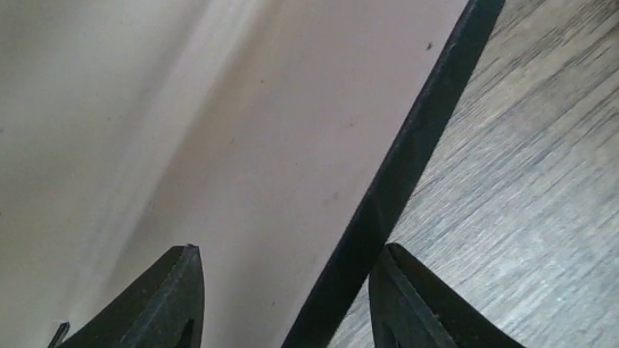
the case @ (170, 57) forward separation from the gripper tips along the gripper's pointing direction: 4 cm
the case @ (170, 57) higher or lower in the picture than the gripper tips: higher
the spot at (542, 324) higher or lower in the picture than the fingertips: lower
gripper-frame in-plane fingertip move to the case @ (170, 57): left by 3 cm, then up by 4 cm
